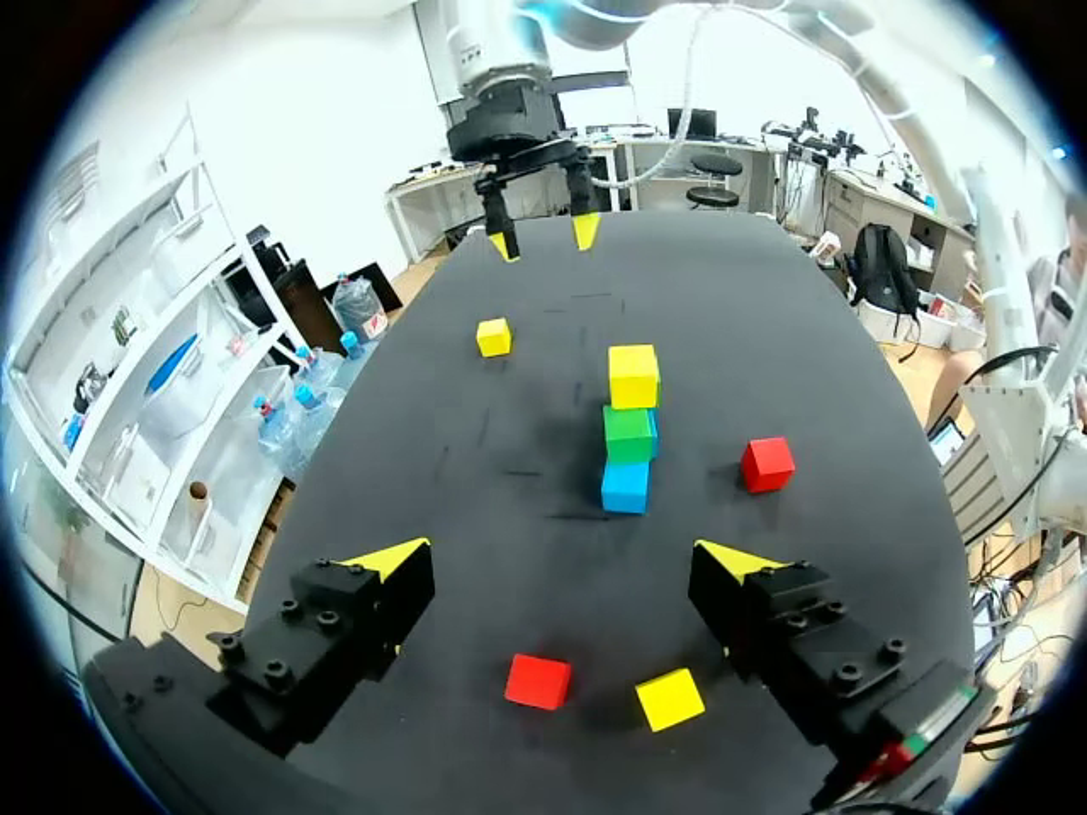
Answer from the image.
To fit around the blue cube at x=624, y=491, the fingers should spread 0.031 meters.
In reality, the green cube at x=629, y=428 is 0.031 meters wide.
